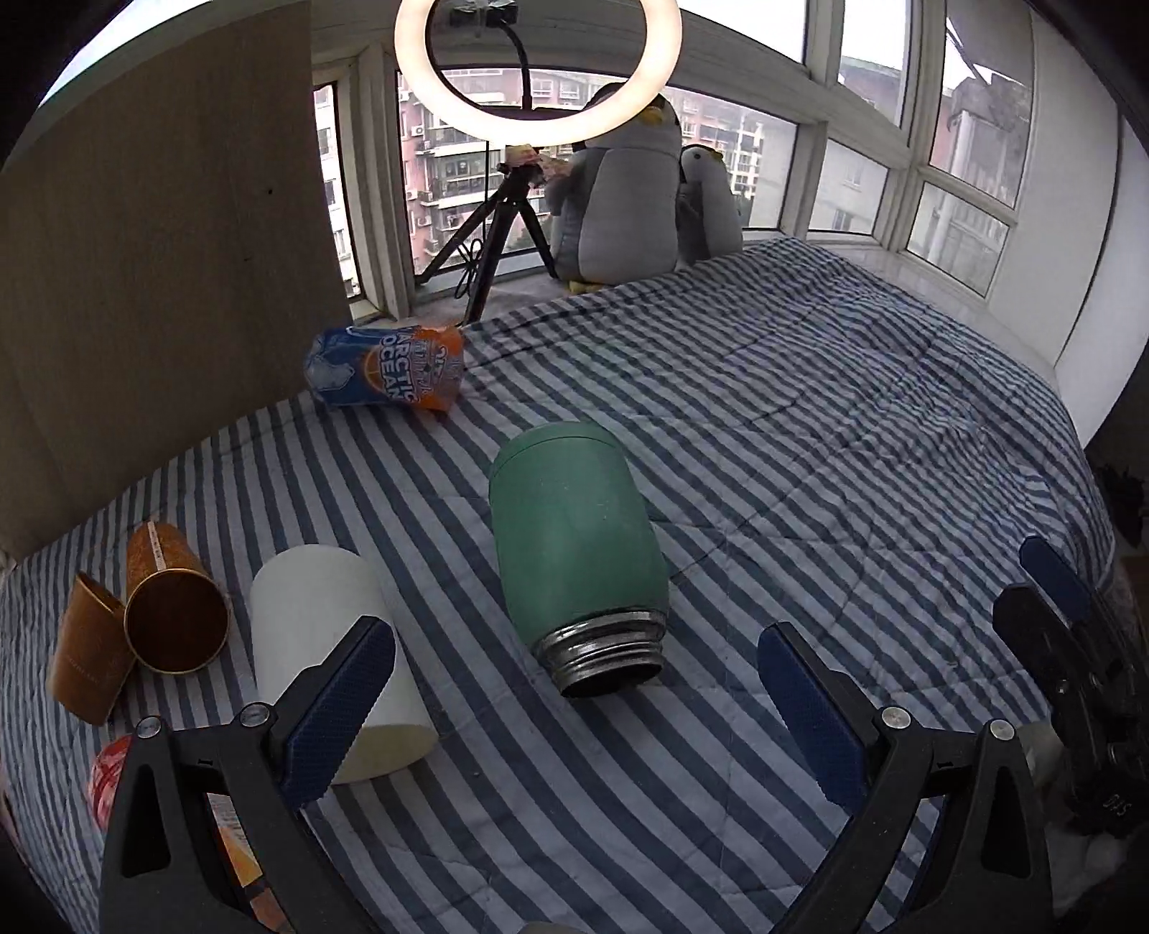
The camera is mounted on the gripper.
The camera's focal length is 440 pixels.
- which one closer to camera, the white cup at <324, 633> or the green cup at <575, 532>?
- The white cup, I think.
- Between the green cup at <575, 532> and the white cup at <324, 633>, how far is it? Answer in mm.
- I'd say 113 millimeters.
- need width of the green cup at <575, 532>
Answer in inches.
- I'd say 2.9 inches.
